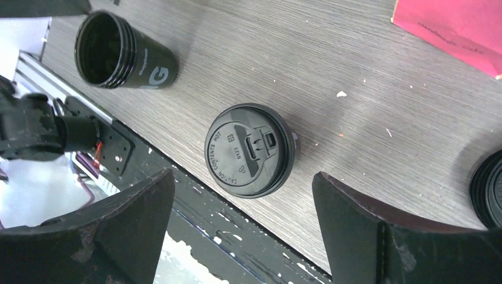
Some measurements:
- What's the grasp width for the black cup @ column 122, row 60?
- Around 80 mm
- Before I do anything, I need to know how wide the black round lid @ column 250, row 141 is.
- Around 85 mm
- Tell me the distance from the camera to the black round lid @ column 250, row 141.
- Around 225 mm
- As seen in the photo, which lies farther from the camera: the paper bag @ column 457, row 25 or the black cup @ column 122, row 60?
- The black cup
